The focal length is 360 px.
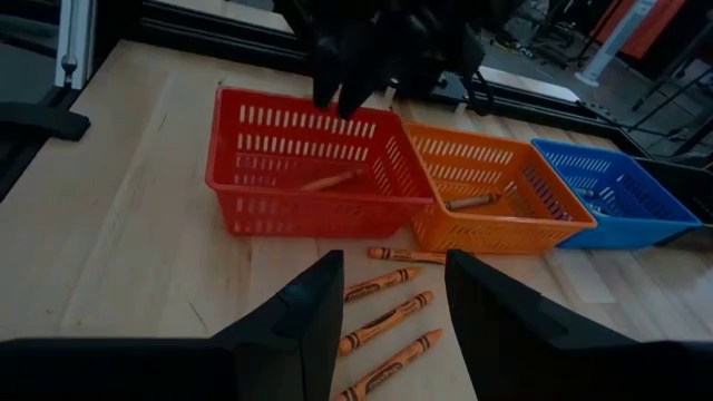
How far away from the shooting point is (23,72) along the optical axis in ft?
0.981

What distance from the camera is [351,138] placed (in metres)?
0.329

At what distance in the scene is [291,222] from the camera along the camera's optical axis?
0.247 metres

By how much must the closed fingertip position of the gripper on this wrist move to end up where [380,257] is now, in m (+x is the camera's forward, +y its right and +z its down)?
(0.166, 0.005, 0.024)

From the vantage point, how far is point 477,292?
0.265 feet

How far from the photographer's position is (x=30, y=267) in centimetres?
19.7

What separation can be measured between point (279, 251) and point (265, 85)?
22.9cm

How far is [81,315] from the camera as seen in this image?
0.188 metres

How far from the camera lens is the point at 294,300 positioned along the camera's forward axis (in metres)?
0.072

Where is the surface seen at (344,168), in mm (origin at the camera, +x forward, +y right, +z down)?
(338, -14, -31)

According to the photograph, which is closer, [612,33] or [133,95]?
[133,95]

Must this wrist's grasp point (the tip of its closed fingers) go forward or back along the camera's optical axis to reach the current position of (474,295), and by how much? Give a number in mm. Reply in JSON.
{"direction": "back", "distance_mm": 26}

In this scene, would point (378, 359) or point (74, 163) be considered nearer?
point (378, 359)

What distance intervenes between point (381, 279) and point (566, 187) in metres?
0.197

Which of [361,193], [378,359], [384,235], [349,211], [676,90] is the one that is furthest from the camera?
[676,90]

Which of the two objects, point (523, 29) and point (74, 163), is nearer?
point (74, 163)

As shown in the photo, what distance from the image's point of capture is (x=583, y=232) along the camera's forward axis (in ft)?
1.081

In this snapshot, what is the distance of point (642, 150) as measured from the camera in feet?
1.831

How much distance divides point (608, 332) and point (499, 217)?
0.699ft

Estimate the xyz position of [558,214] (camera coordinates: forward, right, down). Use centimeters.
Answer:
(32.8, 18.1, 1.2)

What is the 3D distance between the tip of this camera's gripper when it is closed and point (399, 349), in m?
0.142

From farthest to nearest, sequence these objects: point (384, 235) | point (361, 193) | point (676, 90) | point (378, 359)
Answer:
point (676, 90) > point (361, 193) > point (384, 235) > point (378, 359)

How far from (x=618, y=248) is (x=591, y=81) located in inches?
168.18

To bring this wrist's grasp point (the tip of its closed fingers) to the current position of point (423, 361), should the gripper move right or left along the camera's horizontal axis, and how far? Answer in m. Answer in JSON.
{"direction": "right", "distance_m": 0.030}

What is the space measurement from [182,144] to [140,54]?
0.154 m

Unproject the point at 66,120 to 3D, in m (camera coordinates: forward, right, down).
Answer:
(0.269, -0.221, -0.061)

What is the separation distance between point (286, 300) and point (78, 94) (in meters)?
0.343
